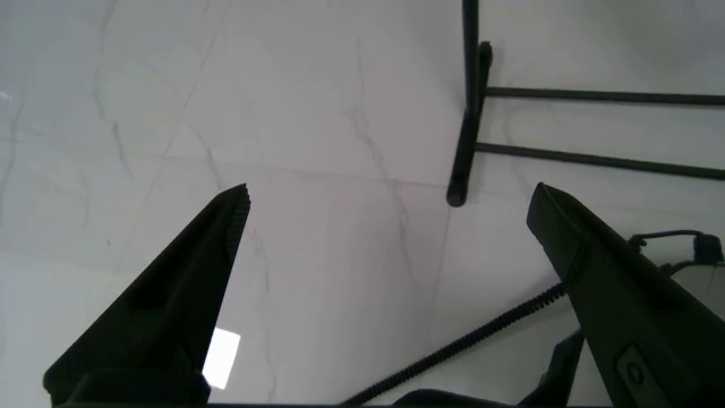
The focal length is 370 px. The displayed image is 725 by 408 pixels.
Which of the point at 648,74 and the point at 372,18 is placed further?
the point at 372,18

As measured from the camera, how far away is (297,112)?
96.6 cm

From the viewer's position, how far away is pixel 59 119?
119.2 cm

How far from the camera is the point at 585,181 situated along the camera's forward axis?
0.729m

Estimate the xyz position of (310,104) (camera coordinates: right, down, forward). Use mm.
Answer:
(-128, -268, 964)

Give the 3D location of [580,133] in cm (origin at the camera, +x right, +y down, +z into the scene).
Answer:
(46.2, -15.5, 76.4)

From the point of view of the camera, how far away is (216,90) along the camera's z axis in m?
1.064

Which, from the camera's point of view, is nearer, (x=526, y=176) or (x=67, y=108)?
(x=526, y=176)

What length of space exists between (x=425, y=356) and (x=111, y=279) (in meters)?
0.798

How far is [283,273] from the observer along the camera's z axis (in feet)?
2.696

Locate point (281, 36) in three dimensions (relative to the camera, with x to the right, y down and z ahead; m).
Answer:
(-0.229, -0.500, 1.074)

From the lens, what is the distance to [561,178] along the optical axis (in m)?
0.740

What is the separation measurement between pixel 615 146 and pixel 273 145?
76.9 centimetres

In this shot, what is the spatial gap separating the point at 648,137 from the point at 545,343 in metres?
0.460

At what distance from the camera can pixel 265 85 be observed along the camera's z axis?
1.026 metres

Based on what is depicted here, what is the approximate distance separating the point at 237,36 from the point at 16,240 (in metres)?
0.879

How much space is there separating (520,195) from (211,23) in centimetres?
107.0

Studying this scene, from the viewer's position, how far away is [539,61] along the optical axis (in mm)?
842

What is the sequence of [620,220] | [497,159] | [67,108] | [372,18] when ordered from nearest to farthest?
[620,220] → [497,159] → [372,18] → [67,108]

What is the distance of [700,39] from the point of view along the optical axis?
764 mm

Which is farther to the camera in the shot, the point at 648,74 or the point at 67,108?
the point at 67,108

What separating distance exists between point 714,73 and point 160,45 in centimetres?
146.5

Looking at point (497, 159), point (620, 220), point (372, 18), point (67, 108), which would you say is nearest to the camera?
point (620, 220)
